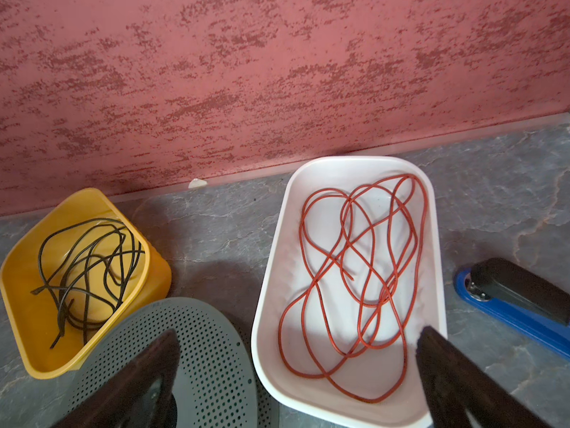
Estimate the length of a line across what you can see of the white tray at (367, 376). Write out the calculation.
Real span ≈ 16.3 cm
Opposite edges: (265, 273), (443, 305)
Span in the image = √((443 - 265)² + (305 - 273)²) = 181 px
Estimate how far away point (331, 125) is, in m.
0.367
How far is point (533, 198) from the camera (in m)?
0.293
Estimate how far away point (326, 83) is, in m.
0.312
